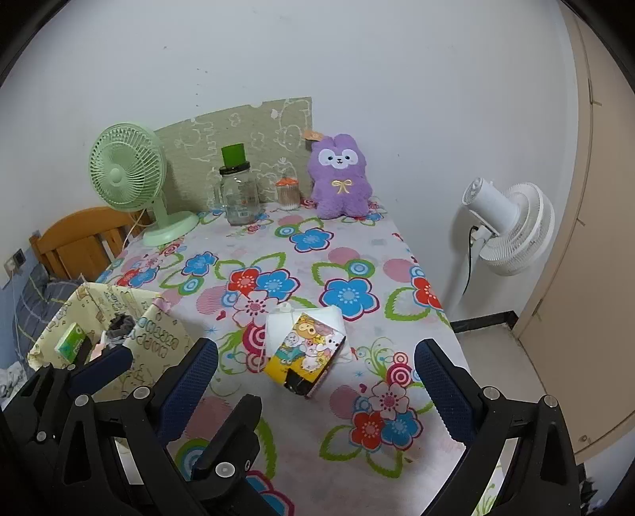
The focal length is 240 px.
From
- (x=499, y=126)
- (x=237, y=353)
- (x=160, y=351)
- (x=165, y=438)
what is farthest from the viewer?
(x=499, y=126)

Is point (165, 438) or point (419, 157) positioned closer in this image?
point (165, 438)

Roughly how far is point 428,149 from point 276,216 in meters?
0.465

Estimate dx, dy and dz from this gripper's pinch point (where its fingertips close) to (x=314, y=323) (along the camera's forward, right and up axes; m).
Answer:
(0.106, -0.003, -0.014)

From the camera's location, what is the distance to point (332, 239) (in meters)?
0.458

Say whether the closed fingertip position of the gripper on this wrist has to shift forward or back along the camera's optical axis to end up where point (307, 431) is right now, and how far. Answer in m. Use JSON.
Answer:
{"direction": "forward", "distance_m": 0.060}

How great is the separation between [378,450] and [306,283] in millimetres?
247

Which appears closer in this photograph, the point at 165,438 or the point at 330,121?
the point at 165,438

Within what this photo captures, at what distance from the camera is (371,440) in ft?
0.581

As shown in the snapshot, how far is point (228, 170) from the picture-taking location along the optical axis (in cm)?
47.0

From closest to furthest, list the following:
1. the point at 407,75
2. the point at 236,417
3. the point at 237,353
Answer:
the point at 236,417
the point at 237,353
the point at 407,75

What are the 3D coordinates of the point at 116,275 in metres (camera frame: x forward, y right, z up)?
(0.428, -0.460, -0.009)

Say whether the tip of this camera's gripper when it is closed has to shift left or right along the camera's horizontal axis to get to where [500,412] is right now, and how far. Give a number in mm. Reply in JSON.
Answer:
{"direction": "right", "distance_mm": 58}

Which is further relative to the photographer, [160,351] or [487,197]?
[487,197]

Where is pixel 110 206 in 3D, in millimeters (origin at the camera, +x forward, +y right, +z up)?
(420, -494, 158)

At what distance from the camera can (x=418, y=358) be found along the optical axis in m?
0.105

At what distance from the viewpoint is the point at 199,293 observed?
359 mm

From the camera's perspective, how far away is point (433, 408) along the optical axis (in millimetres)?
192

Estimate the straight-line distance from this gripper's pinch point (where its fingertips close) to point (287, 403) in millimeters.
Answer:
129

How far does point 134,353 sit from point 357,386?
0.216 m

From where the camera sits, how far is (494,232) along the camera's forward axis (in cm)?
53.2

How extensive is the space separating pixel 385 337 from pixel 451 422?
0.679 feet

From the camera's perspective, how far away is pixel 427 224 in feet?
2.339

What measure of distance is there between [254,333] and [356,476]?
204 mm

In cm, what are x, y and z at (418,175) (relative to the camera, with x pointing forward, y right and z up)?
(62.0, 29.6, 27.7)

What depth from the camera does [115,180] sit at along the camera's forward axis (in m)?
0.360

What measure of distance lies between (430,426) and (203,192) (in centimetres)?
73.4
